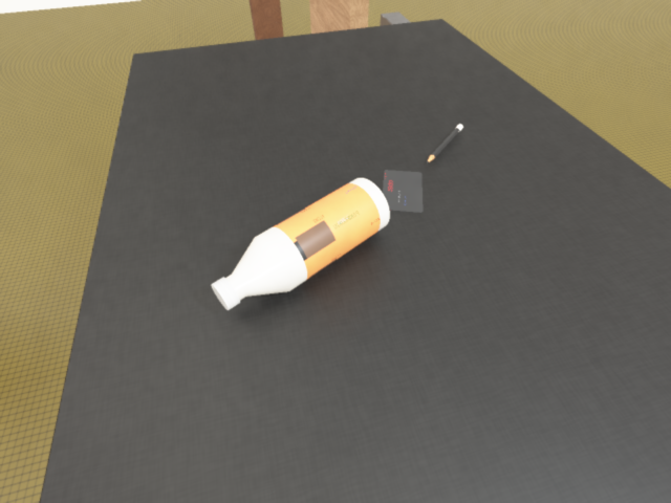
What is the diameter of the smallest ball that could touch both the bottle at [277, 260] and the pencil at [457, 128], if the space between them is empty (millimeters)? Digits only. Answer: 149
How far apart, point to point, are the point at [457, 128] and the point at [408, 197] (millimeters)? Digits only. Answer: 188
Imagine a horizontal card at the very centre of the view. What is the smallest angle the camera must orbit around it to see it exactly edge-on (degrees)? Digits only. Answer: 49
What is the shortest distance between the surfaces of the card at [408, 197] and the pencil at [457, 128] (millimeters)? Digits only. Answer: 21
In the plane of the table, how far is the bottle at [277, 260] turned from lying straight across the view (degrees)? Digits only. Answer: 41
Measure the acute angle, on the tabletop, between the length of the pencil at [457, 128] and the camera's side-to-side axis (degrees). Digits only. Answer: 54
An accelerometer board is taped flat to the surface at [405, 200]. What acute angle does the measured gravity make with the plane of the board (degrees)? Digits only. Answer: 90
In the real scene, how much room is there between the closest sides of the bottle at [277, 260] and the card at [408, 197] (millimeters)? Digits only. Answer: 32
